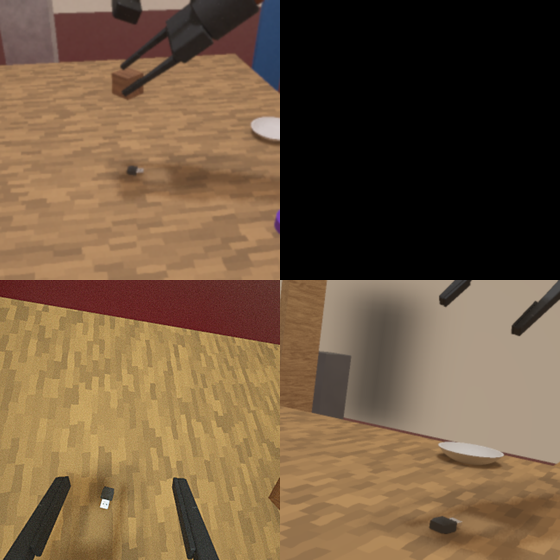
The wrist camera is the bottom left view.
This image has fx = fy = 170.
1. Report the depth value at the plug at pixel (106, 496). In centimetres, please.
26.4 centimetres
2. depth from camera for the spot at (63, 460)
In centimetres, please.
27.5 centimetres
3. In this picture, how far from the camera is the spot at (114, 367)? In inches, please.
14.3 inches
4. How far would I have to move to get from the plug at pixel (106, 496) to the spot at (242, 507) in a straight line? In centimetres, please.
26.1 centimetres
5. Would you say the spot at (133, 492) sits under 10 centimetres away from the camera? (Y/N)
N
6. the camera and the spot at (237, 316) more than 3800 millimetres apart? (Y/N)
N
